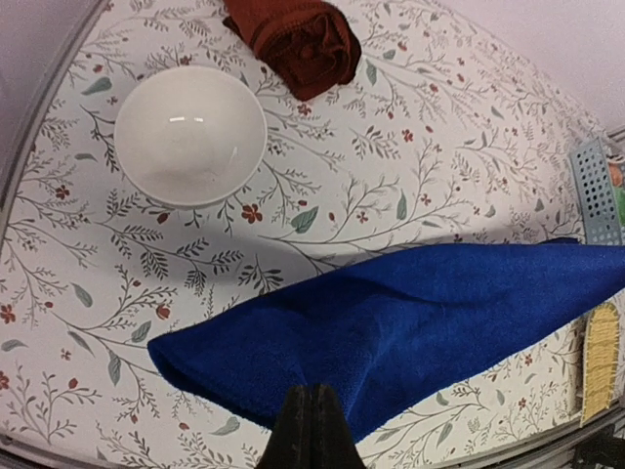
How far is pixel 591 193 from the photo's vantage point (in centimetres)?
46.1

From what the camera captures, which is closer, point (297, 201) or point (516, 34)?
point (297, 201)

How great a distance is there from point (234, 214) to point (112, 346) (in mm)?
159

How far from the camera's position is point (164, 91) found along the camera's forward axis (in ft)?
0.766

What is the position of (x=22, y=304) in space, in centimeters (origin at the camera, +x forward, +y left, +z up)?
(21.2, 25.1, -6.5)

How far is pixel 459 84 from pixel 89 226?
500 millimetres

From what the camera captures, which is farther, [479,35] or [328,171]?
[479,35]

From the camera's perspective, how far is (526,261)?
1.122 ft

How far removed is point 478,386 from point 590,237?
382 millimetres

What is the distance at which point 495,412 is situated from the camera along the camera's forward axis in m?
0.337

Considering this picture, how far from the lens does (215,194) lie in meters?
0.229

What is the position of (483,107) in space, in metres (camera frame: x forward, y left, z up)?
(0.435, -0.265, 0.185)

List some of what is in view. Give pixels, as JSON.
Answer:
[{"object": "towel", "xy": [420, 313]}]

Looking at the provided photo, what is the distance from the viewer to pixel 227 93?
0.251 meters

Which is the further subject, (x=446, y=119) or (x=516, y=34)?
(x=516, y=34)

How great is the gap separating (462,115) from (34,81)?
1.765 feet

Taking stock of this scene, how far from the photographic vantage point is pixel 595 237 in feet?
1.485

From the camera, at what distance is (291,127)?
0.325 metres
